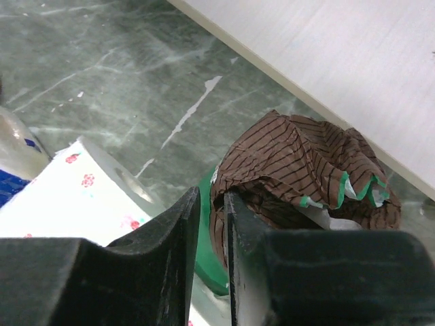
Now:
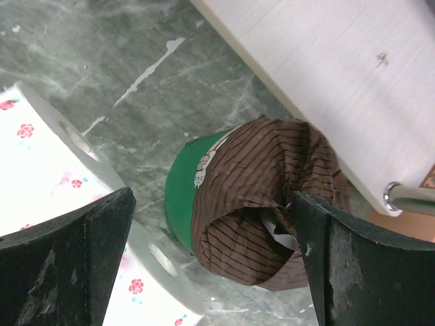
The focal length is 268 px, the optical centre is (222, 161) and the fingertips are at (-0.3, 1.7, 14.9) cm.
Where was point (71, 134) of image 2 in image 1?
[126, 179]
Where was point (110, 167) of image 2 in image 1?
[162, 206]
